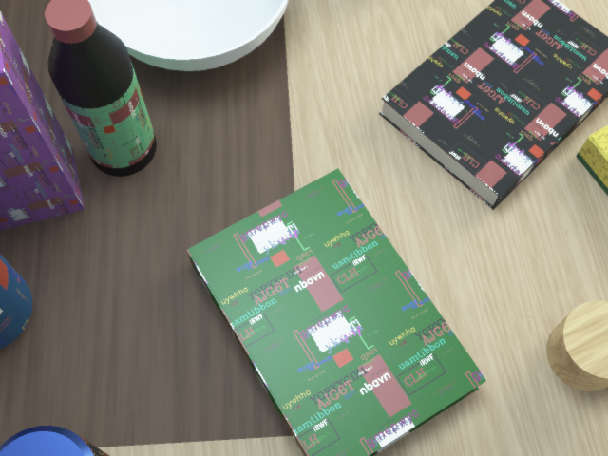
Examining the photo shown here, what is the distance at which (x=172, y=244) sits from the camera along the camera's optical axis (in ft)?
2.067

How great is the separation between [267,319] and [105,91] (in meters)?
0.198

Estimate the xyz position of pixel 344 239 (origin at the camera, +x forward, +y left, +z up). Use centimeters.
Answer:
(60.3, -3.1, -0.9)

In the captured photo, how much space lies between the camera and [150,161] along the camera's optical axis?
0.660m

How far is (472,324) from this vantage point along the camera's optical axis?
23.85 inches

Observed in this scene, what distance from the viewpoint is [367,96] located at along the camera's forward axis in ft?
2.259

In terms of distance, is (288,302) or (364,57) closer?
(288,302)

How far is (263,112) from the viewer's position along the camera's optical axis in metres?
0.681

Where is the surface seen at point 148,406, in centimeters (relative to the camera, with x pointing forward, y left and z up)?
(57.8, 11.4, -13.1)

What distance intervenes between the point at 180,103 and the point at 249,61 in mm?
74

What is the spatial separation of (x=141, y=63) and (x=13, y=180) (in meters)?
0.182

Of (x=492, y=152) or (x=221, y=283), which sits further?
(x=492, y=152)

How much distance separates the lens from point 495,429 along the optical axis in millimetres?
574

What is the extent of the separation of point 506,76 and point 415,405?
0.294 metres

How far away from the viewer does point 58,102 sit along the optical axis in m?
0.683

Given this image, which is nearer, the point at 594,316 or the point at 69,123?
the point at 594,316

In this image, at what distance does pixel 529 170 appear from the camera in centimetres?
64.2

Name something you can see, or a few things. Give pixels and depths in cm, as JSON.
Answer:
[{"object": "book", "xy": [333, 321], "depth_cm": 57.7}]
